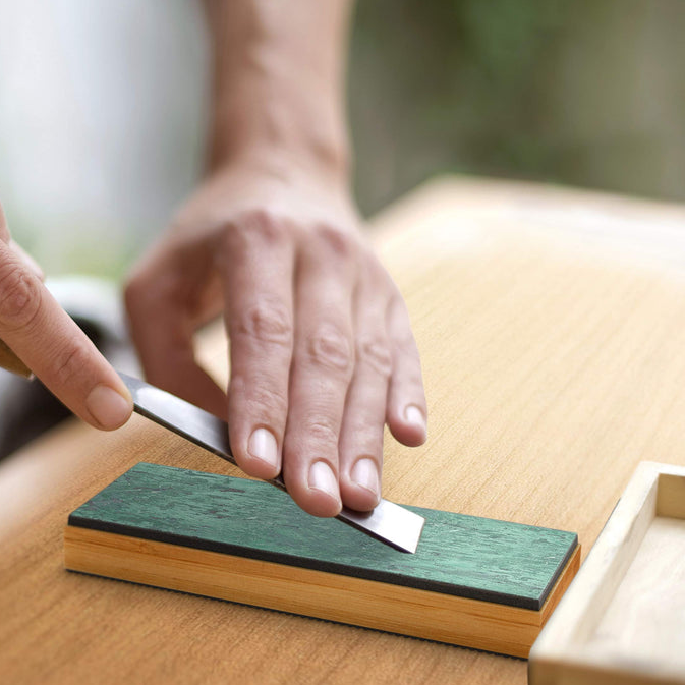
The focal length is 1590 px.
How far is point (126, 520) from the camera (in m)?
0.534
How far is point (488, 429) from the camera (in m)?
0.603
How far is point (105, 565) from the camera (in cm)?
53.4
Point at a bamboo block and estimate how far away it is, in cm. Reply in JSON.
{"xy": [322, 560], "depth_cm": 51.0}
